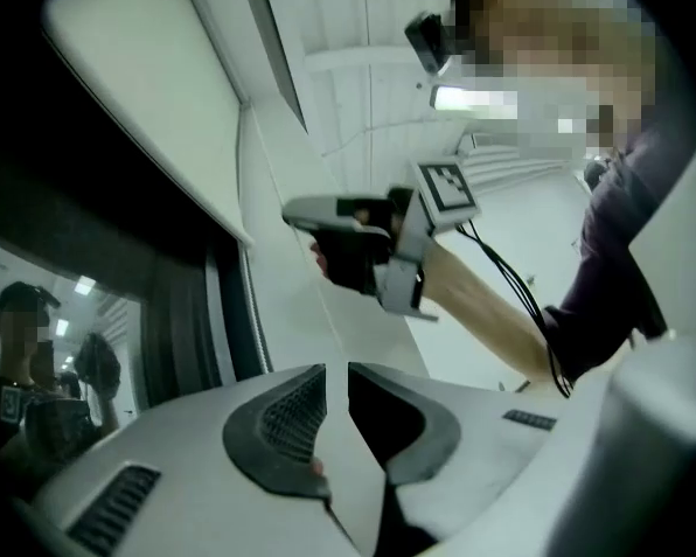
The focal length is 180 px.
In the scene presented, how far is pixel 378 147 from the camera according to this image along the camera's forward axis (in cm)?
138.7

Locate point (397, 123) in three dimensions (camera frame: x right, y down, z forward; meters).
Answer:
(0.435, -1.333, 1.197)

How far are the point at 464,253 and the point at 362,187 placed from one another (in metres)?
1.341

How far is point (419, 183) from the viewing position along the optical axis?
13.8 cm

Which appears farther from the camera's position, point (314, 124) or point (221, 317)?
point (314, 124)

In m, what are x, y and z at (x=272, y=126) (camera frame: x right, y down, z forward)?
(-0.260, -0.535, 0.474)

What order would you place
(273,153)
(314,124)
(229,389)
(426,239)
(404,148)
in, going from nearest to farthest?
(229,389) → (426,239) → (273,153) → (314,124) → (404,148)

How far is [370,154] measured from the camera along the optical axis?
1433 mm

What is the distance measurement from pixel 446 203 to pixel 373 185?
76.44 inches

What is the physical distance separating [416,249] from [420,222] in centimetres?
2.5

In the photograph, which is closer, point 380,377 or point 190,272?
point 380,377

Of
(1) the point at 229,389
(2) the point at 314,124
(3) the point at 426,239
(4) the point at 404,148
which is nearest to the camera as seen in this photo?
(1) the point at 229,389

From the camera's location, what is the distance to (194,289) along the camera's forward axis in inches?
8.15

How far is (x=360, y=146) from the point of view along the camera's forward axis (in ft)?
4.347

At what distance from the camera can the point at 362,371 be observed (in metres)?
0.094

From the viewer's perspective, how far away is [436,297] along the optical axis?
19.1 cm

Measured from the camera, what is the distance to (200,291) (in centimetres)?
21.7

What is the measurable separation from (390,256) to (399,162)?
6.426ft

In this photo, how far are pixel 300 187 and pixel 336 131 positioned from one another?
1207 mm

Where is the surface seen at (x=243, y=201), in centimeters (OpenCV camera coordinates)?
(-25.8, -19.2, 37.8)

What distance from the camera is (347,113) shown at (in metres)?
1.022

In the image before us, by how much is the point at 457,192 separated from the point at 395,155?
1837 mm

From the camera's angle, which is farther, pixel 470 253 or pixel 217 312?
pixel 470 253
